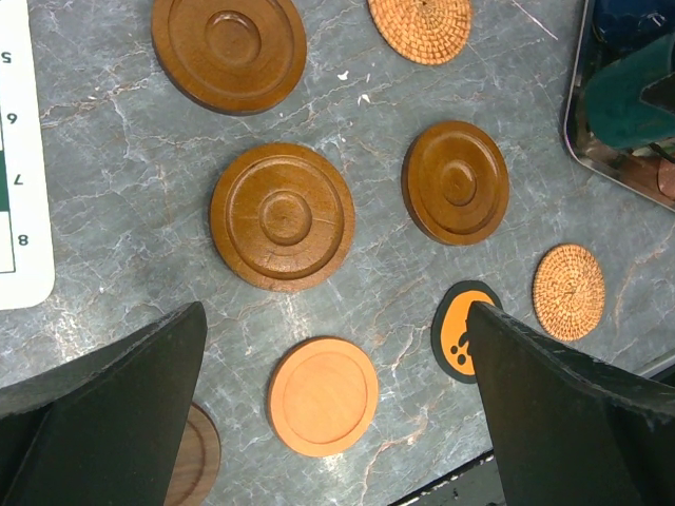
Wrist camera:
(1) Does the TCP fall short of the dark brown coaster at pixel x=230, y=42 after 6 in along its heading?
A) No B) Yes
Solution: B)
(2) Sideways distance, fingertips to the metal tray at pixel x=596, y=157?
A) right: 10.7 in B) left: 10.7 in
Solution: A)
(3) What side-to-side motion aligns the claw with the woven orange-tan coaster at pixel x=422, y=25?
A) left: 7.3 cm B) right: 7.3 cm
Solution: B)
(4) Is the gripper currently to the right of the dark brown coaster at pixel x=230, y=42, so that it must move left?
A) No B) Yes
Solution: B)
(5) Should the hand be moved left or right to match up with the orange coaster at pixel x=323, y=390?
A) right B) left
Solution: B)
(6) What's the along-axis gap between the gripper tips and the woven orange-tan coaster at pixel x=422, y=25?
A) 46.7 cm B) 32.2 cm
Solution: B)
